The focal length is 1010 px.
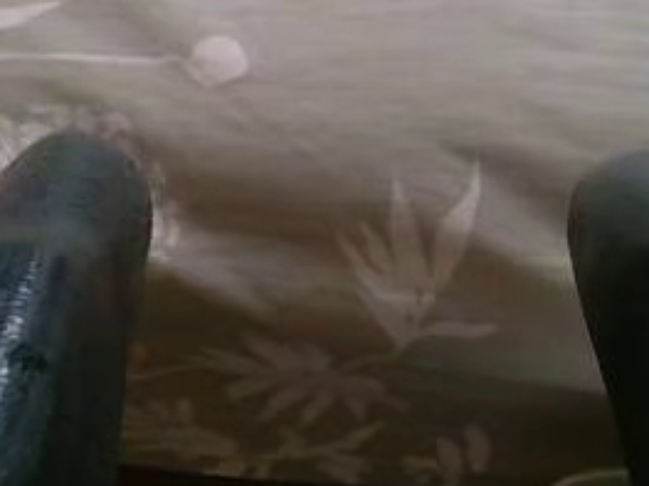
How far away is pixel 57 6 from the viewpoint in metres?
0.362

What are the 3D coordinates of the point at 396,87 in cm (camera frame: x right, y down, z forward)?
(2.4, -5.4, 34.1)

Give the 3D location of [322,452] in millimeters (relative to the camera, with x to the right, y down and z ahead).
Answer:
(-3, 95, 469)

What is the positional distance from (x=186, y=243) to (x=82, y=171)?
10.21 inches

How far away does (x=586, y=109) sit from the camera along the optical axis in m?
0.334

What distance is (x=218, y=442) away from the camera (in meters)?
0.480

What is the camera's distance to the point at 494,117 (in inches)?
13.23

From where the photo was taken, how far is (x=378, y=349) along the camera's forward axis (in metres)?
0.356

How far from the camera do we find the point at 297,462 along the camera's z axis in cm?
48.9

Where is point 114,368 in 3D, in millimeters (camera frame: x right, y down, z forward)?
(-17, 10, 81)

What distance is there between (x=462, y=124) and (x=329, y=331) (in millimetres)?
86

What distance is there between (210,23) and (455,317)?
0.445ft

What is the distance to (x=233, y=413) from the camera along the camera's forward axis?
43.9 centimetres

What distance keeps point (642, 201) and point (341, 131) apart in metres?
0.253

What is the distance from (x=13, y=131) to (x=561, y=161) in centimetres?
19.0

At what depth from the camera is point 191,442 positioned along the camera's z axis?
0.486 metres

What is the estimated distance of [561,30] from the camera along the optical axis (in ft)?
1.129
